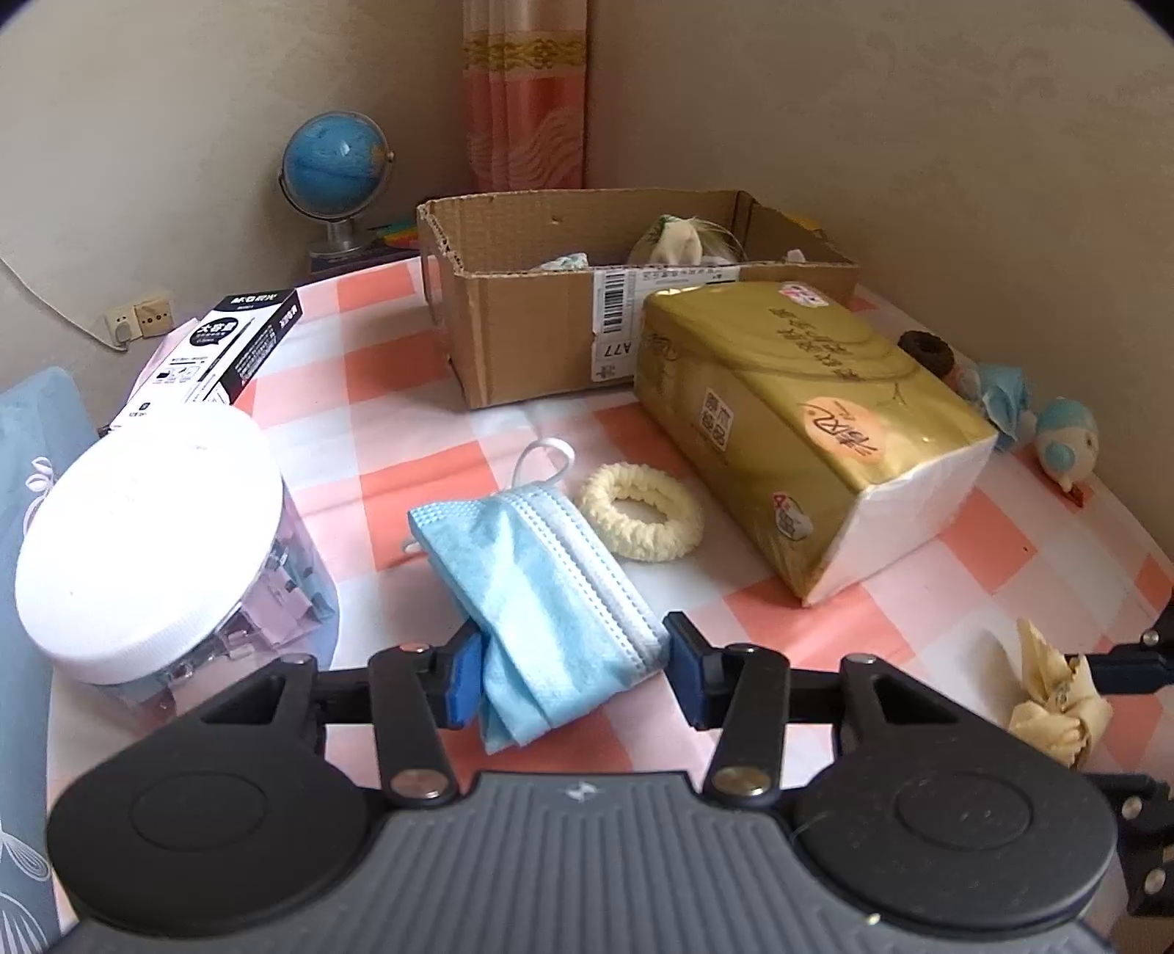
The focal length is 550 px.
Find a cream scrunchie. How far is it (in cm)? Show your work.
Location: (629, 538)
Endpoints: (578, 500), (703, 525)
Size in the image = √((703 − 578)² + (525 − 500)²) = 127 px
Actual size ≈ 4.7 cm
Depth = focal length × actual size ÷ size in the image = 550 × 4.7 ÷ 127 = 20.4 cm
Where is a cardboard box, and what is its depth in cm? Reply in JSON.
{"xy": [230, 343], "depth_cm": 27.3}
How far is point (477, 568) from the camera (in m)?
0.137
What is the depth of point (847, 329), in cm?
20.7
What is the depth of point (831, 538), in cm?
15.5
